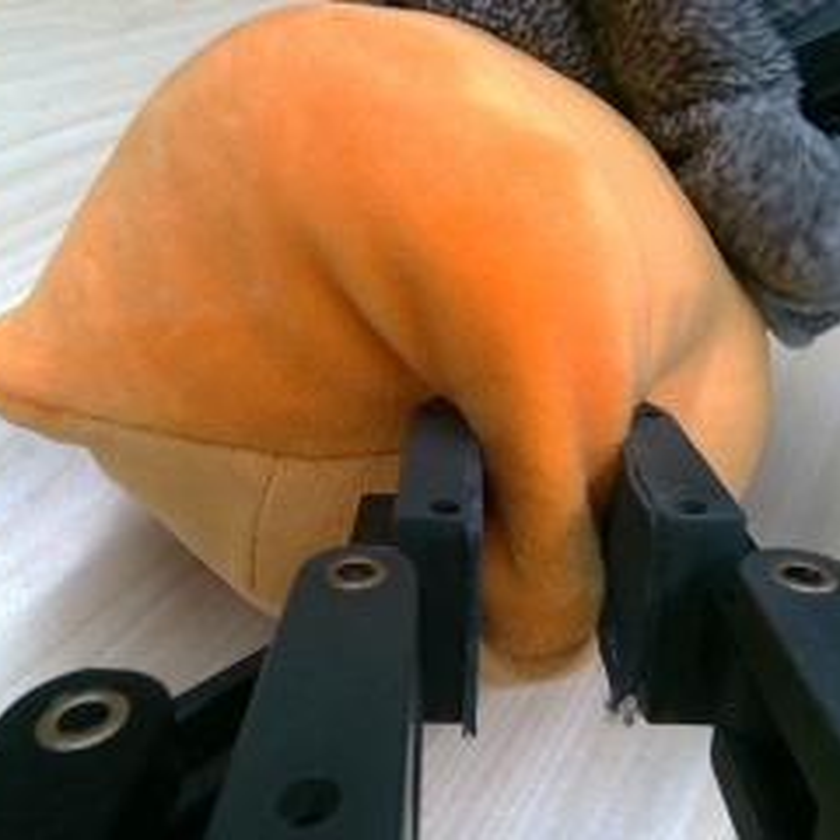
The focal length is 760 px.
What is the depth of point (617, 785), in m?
0.163
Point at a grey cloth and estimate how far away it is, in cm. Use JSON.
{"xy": [838, 215], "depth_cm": 12.3}
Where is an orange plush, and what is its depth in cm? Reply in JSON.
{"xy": [383, 229], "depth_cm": 8.4}
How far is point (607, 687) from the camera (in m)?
0.177
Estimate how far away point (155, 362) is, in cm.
9.9
